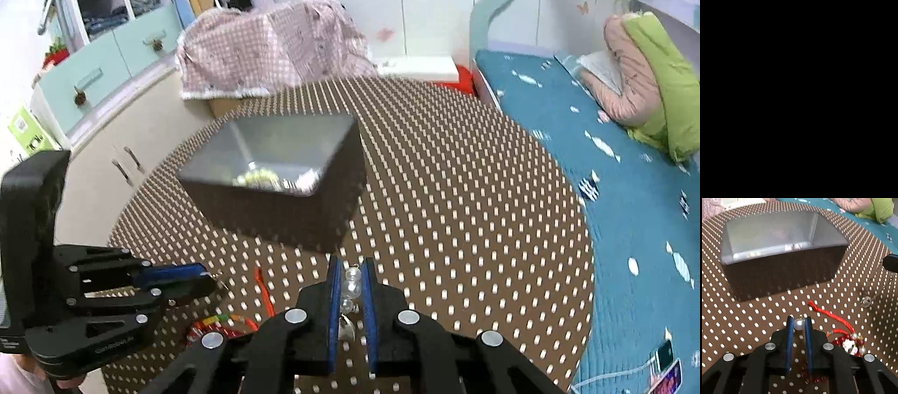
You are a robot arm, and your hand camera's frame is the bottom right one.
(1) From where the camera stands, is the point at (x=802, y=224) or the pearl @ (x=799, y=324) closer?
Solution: It's the pearl @ (x=799, y=324).
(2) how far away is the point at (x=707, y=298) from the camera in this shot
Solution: Its depth is about 15.1 cm.
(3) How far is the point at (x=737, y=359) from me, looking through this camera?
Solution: 6.9 cm.
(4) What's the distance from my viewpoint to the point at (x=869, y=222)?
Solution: 103.0 cm, roughly.
